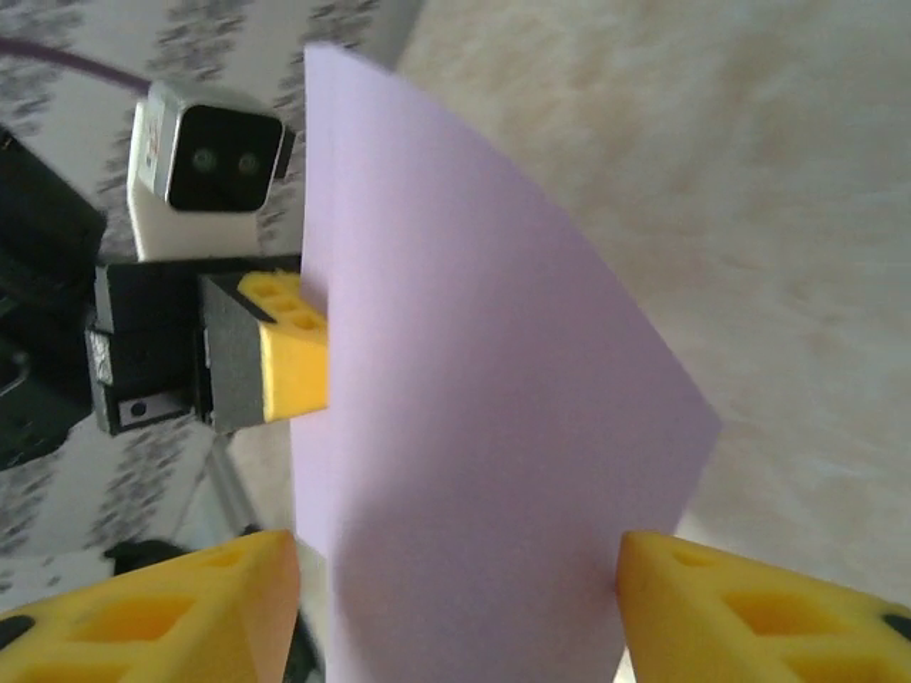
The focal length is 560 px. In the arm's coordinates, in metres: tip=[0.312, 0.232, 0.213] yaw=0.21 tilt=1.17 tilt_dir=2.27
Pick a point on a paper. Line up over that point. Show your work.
Paper: pixel (514, 420)
Going straight down, the gripper lands at: (550, 571)
Gap right in the picture: about 0.004 m
Gap up in the picture: about 0.027 m
Picture right, in the arm's axes = (cos(yaw), sin(yaw)) = (cos(0.21), sin(0.21)) = (0.978, 0.208)
Picture up, in the arm's axes = (-sin(yaw), cos(yaw)) = (-0.208, 0.978)
Move = gap right * picture right + gap up * picture up = 0.004 * (0.978, 0.208) + 0.027 * (-0.208, 0.978) = (-0.002, 0.027) m
Target = tip + move = (0.312, 0.232) + (-0.002, 0.027) = (0.310, 0.259) m
Length of the move = sqrt((-0.002)^2 + 0.027^2) = 0.027 m
Lined up to begin with (within 0.02 m)? 0.027 >= 0.02, so no
